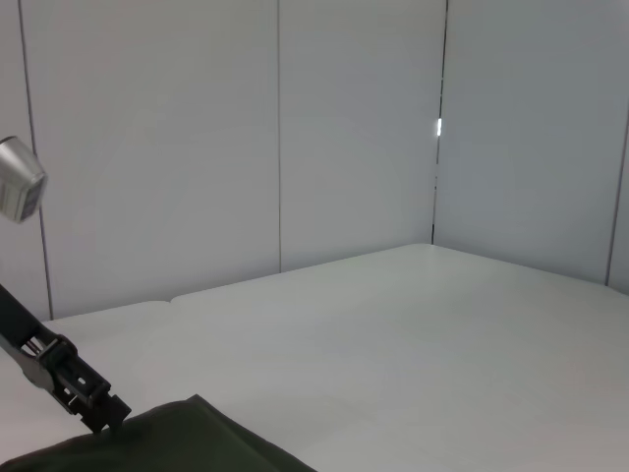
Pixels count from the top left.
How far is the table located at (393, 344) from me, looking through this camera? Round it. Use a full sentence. The estimated depth of the table located at (393, 344) from the camera is 73 centimeters.
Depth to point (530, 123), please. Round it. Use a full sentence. Point (530, 123) is at a depth of 103 centimeters.
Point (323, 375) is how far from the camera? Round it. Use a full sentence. The camera's distance to point (323, 375) comes out to 65 centimeters.
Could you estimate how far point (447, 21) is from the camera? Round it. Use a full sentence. Looking through the camera, point (447, 21) is about 114 centimeters away.
